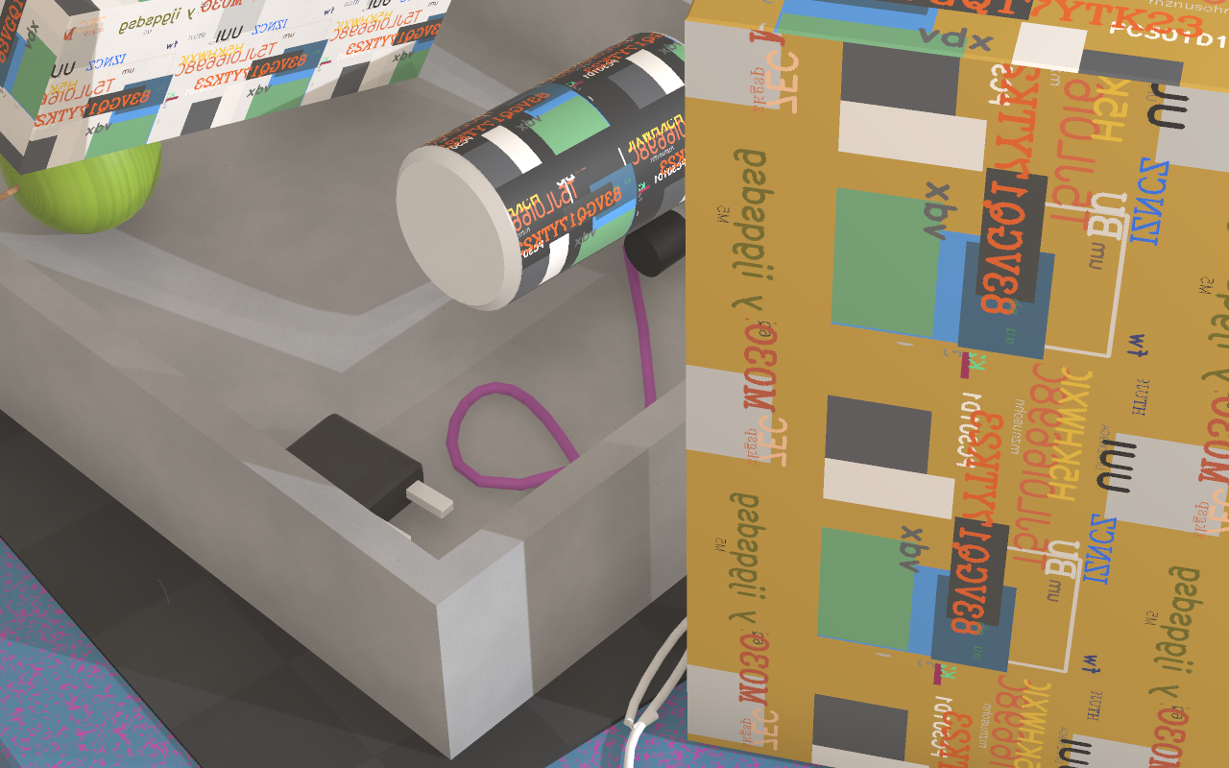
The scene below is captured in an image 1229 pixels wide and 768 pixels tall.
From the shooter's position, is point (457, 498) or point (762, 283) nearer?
point (762, 283)

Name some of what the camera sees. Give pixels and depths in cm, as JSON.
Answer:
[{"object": "cap", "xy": [657, 244], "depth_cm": 106.8}]

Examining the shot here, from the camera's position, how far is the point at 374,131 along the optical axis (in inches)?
45.51

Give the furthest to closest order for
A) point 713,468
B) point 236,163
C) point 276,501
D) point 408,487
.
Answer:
point 236,163 → point 408,487 → point 276,501 → point 713,468

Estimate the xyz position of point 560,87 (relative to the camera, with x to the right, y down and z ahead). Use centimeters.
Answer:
(-2.0, -11.0, 103.8)

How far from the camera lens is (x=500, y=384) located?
1.036 m

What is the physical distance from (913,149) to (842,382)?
88mm

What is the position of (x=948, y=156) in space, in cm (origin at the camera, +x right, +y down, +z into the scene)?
(8.7, -6.0, 72.8)

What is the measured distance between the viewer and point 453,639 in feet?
2.891

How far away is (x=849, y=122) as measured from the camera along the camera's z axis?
729 millimetres

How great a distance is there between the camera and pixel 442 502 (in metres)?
0.983

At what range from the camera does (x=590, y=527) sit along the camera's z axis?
91.0 cm

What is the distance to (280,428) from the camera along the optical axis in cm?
102.7

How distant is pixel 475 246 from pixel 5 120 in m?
0.178

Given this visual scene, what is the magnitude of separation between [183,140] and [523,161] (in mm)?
209

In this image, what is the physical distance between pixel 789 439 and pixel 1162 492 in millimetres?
108

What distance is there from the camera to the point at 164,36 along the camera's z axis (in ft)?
3.355

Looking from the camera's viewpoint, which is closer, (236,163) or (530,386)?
(530,386)
